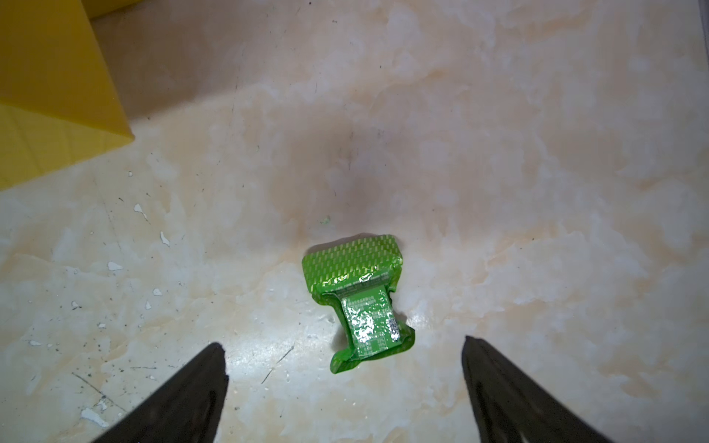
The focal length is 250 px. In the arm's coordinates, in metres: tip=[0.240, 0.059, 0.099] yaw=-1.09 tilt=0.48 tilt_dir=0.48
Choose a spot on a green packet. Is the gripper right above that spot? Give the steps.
Green packet: at (353, 272)
Where the gripper would land: (347, 294)
Offset right in the image ≈ 0.005 m
Offset up in the image ≈ 0.013 m
Image right, in the arm's axes = (cos(yaw), sin(yaw)) = (cos(-1.09), sin(-1.09)) = (0.462, -0.887)
Image up, in the arm's axes = (-sin(yaw), cos(yaw)) = (0.887, 0.462)
Move = offset right × image right + offset up × image up = 0.005 × (0.462, -0.887) + 0.013 × (0.887, 0.462) = (0.014, 0.002) m
Target = tip + move = (0.240, 0.059) + (0.014, 0.002) = (0.254, 0.061) m
Distance to move = √(0.014² + 0.002²) = 0.014 m
Lined up (within 0.02 m)? 0.014 < 0.02, so yes
